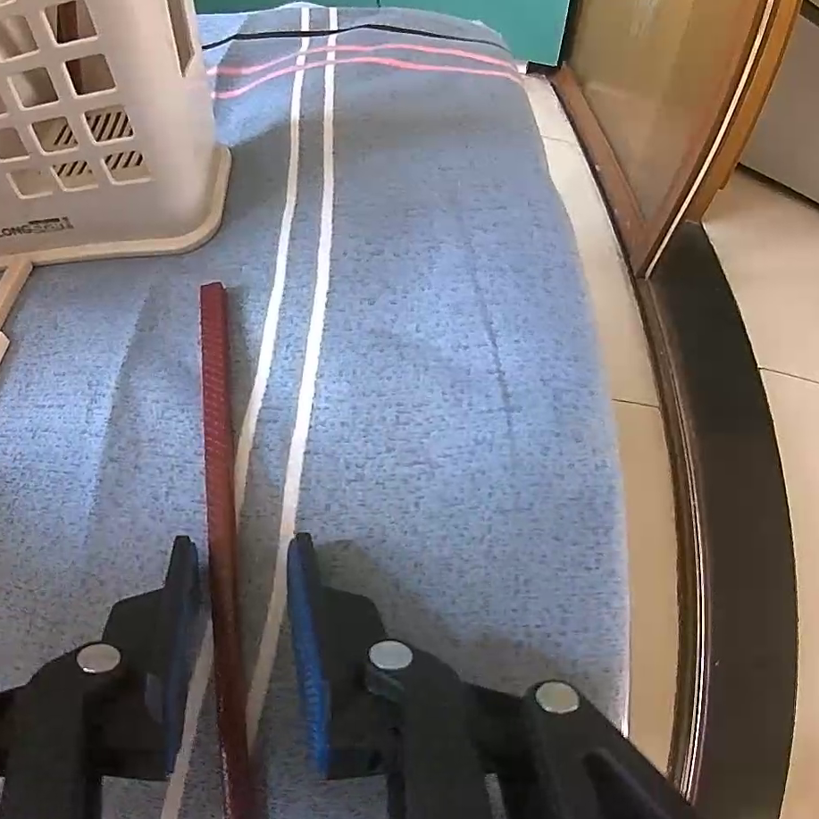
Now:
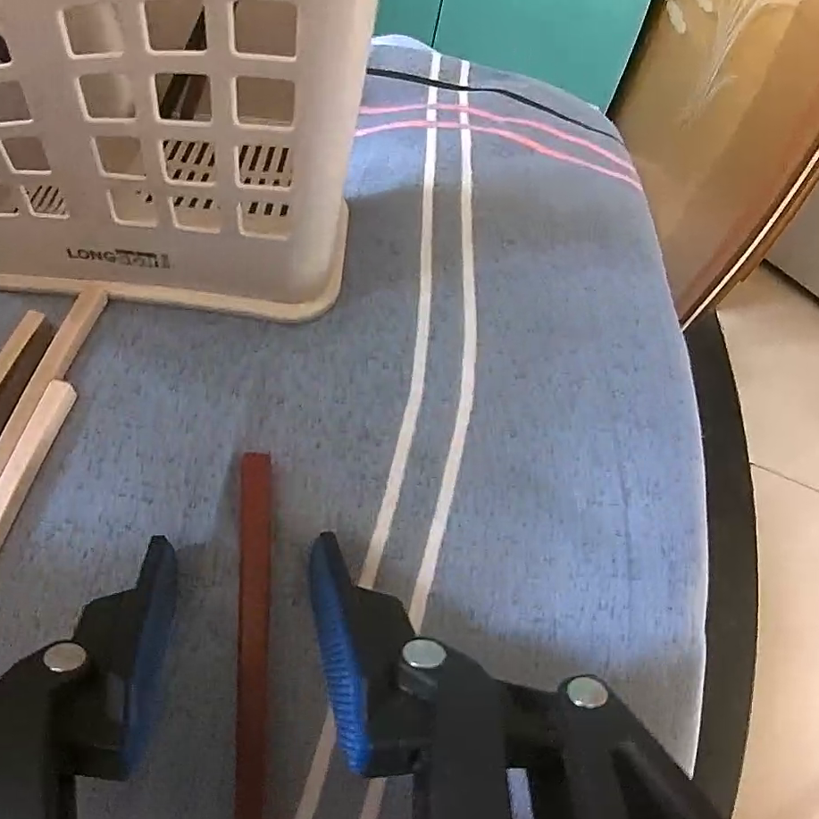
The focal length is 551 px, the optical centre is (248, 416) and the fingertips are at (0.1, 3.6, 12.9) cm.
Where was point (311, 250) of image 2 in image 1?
[175, 187]
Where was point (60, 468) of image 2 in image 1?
out of view
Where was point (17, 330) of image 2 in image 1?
out of view
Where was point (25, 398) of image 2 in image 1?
out of view
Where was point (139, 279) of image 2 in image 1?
[54, 244]
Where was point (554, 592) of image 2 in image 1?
[427, 434]
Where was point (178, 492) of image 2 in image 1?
[83, 394]
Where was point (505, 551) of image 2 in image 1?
[372, 404]
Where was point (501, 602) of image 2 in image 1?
[375, 450]
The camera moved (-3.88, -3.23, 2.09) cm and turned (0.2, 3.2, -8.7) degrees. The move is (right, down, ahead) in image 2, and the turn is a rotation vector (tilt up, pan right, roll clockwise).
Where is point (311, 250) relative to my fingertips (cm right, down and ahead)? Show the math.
In image 1: (175, 187)
Lens distortion: significant, but it mostly cancels in the depth
Corrected for the turn = (175, 187) rotated by (-0.2, -3.2, 8.7) degrees = (179, 177)
Parallax in x = 179 − 311 = -132 px
Pixels from centre = 179 − 248 = -69 px
Depth = (focal length × move right − pixels from centre × move ahead) / parallax = (551 × (-3.88) − (-69) × 2.09) / (-132) = (-2137.88 − (-144.21)) / (-132) = -1993.67 / (-132) = 15.1 cm
Right of the camera = (x − centre x) × depth / focal length = (311 − 248) × 15.1 / 551 = 1.7 cm
Down from the camera = (y − centre y) × depth / focal length = (250 − 416) × 15.1 / 551 = -4.5 cm
Offset = (right, down, depth) − fingertips = (1.7, -4.5, 15.1) − (0.1, 3.6, 12.9) = (1.6, -8.1, 2.2) cm
Is that point where the fingertips would close? no
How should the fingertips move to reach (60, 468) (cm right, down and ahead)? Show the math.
In image 1: out of view, so can't triangulate
Depth by eye ≈ 14.0 cm
Right of the camera ≈ -5.0 cm
Down from the camera ≈ 1.4 cm
Offset = (right, down, depth) − fingertips = (-5.0, 1.4, 14.0) − (0.1, 3.6, 12.9) = (-5.1, -2.2, 1.1) cm
Is that point where the fingertips would close? no
